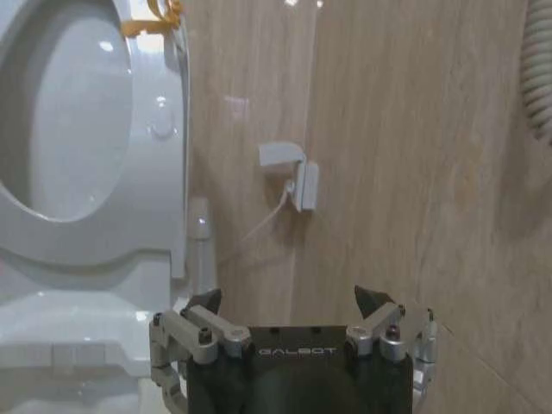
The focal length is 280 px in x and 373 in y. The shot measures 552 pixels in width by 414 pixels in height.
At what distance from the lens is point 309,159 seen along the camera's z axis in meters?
0.828

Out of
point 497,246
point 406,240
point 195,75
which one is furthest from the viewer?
point 195,75

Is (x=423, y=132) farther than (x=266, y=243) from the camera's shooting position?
No

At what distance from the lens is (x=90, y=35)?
0.468 m

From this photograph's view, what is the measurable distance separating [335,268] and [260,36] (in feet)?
1.762

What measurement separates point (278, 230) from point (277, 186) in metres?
0.101

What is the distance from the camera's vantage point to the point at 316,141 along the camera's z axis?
0.763 metres

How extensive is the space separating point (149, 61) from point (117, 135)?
4.47 inches

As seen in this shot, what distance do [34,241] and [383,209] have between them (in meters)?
0.550

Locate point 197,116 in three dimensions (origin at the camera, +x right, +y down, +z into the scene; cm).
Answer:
(-22.5, -20.0, 78.5)

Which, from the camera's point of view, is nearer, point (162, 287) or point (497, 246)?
point (497, 246)

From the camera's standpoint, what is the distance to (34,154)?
449 millimetres

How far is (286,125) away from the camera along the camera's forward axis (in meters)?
0.837

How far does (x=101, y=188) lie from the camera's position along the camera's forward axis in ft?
1.546

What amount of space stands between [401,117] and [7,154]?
0.590 m

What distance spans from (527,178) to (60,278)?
2.100 ft

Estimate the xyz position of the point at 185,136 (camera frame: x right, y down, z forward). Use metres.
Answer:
(-0.150, -0.091, 0.451)

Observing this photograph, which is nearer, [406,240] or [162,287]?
[406,240]

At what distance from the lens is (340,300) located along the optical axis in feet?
1.962

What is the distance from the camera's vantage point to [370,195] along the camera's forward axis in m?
0.487

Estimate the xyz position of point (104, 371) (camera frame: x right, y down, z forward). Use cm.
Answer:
(-23.7, 16.4, 37.9)

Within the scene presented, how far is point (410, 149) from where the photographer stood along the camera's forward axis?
383 millimetres

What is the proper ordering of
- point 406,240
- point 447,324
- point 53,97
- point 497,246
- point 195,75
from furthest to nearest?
point 195,75 > point 53,97 > point 406,240 > point 447,324 > point 497,246
